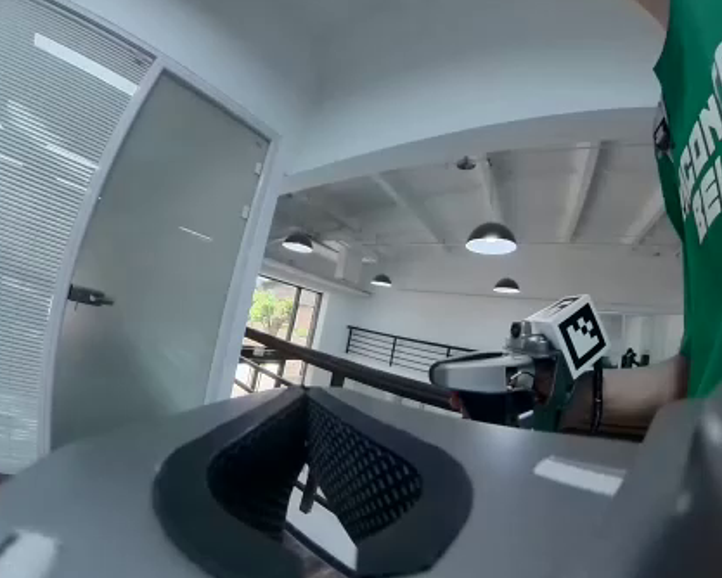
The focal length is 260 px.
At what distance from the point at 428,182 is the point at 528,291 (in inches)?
144.47

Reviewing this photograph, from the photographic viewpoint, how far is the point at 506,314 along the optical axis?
5.86 m

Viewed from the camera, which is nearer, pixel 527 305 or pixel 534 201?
pixel 534 201

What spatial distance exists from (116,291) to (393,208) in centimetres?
455.2

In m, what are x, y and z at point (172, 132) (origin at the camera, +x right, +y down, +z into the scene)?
(-0.981, -0.838, 1.010)

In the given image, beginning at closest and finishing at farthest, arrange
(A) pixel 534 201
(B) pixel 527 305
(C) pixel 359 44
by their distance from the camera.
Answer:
(C) pixel 359 44 < (A) pixel 534 201 < (B) pixel 527 305

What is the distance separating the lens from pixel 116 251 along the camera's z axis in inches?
35.01

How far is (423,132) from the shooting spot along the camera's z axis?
3.899 ft

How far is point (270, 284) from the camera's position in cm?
587.5

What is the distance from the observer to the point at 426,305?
6.62m

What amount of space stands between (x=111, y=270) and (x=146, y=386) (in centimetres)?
64.3

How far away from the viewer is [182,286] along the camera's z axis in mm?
1198

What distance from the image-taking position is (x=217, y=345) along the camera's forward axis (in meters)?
1.40

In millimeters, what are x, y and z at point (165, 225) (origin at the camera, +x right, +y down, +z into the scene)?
(-995, -315, 1076)

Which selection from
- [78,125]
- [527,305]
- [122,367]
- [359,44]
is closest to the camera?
[78,125]

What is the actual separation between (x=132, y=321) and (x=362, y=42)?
2764 millimetres

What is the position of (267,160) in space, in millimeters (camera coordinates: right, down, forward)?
(-612, -877, 1554)

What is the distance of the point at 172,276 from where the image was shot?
3.749 feet

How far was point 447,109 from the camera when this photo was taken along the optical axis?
1145 mm

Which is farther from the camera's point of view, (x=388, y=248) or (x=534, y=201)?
(x=388, y=248)

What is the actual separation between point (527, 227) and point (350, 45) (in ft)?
15.53

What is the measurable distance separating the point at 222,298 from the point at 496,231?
242.7cm

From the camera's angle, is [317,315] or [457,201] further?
[317,315]
